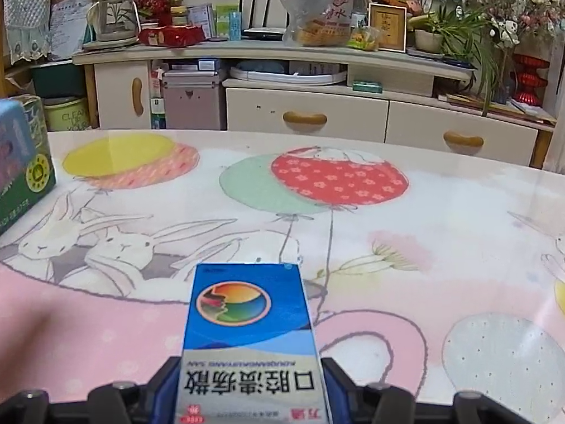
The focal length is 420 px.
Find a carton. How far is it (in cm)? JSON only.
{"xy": [250, 408], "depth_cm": 10.9}
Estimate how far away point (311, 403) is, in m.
0.11
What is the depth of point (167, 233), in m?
0.31
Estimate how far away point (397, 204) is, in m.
0.34
